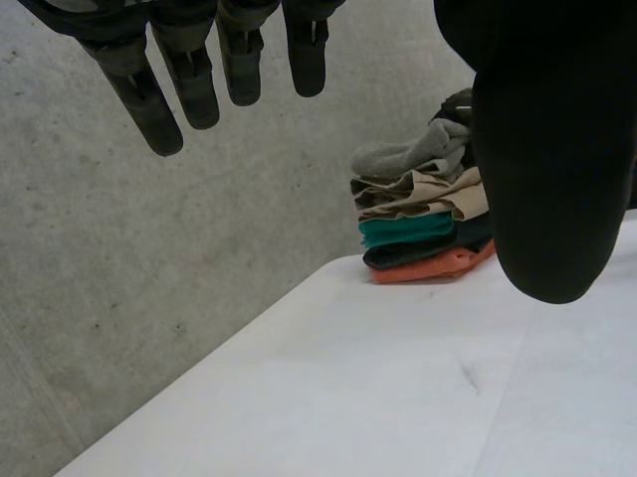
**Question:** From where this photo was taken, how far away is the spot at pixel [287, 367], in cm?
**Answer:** around 55.8cm

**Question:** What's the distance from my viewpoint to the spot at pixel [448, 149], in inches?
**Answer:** around 22.5in

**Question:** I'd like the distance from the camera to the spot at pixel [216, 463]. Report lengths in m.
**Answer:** around 0.417m

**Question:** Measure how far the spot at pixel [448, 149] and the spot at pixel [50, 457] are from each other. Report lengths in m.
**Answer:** around 0.718m

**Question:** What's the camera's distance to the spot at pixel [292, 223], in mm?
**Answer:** around 945mm

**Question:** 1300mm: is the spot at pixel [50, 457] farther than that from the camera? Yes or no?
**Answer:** no

